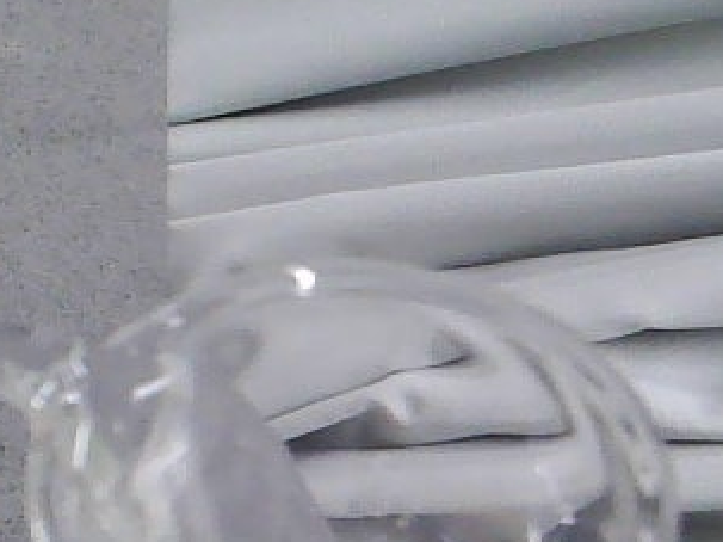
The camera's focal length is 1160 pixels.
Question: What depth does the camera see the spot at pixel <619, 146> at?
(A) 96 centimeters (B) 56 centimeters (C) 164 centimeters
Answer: B

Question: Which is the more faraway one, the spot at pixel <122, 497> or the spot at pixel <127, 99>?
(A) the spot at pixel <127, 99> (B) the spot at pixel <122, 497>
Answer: A

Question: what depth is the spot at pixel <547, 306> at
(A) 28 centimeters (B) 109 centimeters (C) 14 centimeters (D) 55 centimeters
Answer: D

